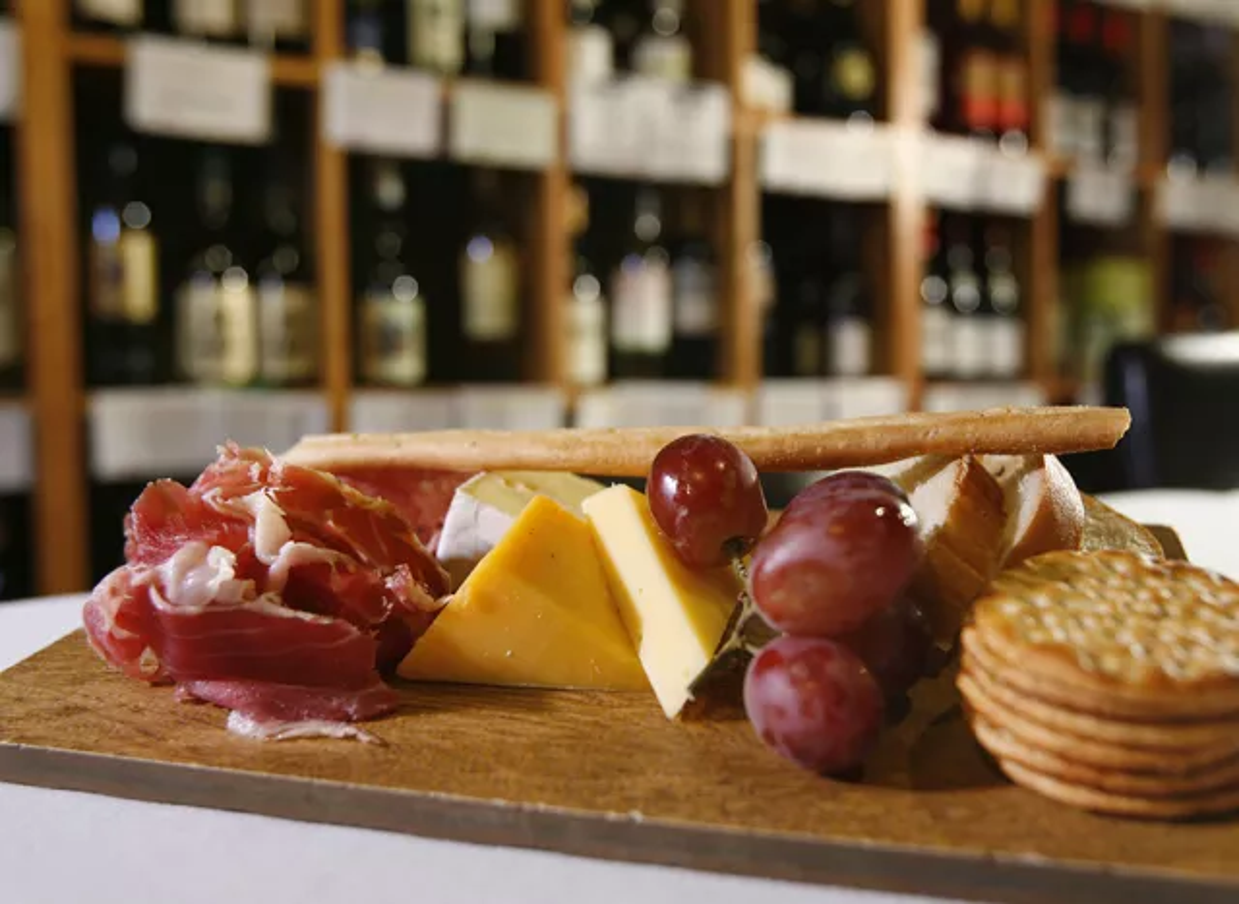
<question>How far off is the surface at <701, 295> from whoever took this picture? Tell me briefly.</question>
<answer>I'd say 2.40 metres.</answer>
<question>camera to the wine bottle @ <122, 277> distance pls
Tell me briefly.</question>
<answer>Maybe 1.90 metres.</answer>
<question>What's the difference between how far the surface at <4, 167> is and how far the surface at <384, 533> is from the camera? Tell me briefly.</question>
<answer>by 0.91 metres</answer>
